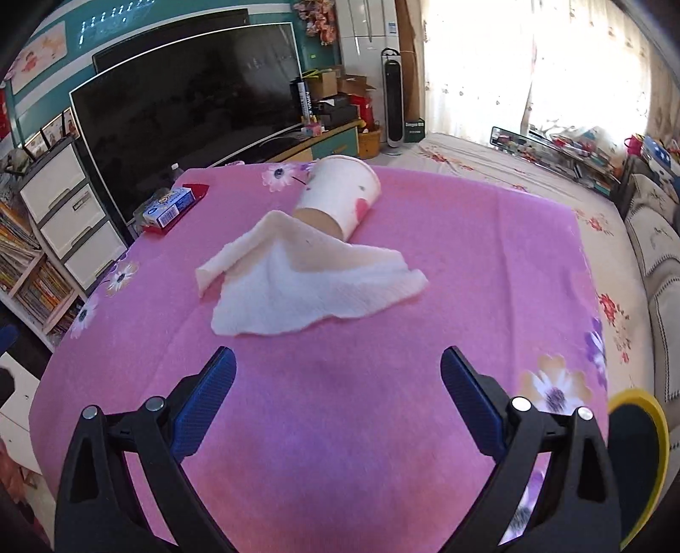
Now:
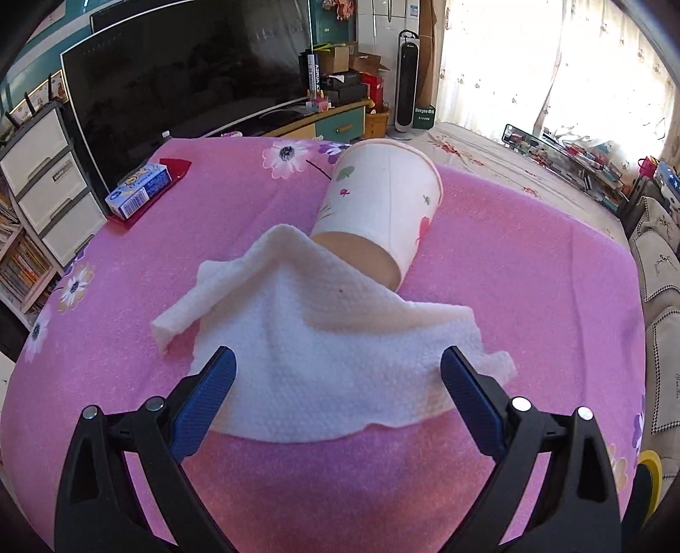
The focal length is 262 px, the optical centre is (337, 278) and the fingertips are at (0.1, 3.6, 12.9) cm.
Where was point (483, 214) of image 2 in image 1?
[417, 195]
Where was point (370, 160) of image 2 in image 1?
[325, 169]
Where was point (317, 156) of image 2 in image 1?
[299, 173]
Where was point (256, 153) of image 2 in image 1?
[257, 175]
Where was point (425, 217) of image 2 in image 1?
[361, 198]
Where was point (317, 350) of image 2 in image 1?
[297, 281]
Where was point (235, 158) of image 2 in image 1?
[241, 180]
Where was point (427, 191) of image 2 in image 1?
[363, 182]
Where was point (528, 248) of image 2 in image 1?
[454, 213]
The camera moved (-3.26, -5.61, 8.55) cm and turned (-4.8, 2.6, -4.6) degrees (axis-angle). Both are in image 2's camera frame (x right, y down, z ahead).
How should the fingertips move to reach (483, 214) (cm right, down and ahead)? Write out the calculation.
Match in image 1: (417, 195)
Lens distortion: too large to triangulate
Depth by eye ≈ 18.4 cm
Right of the camera ≈ 11.8 cm
Down from the camera ≈ -5.2 cm
Offset = (right, down, depth) - fingertips = (11.8, -5.2, 18.4) - (0.1, 3.6, 12.9) = (11.7, -8.8, 5.5) cm
Between the fingers? no
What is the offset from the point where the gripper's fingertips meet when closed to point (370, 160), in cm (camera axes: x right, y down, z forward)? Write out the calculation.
Match in image 1: (325, 169)
Lens distortion: small
Corrected for the turn = (325, 169) rotated by (4.8, -2.6, 4.6) degrees = (322, 141)
Shift in x = 322 - 370 = -48 px
Pixels from centre = 322 - 337 = -15 px
Depth = (focal length × move right - pixels from centre × move ahead) / shift = (262 × (-3.26) - (-15) × 8.55) / (-48) = (-854.12 - (-128.25)) / (-48) = -725.87 / (-48) = 15.1 cm
Right of the camera ≈ 2.1 cm
Down from the camera ≈ -7.4 cm
Offset = (right, down, depth) - fingertips = (2.1, -7.4, 15.1) - (0.1, 3.6, 12.9) = (2.0, -11.0, 2.2) cm
Between the fingers? no
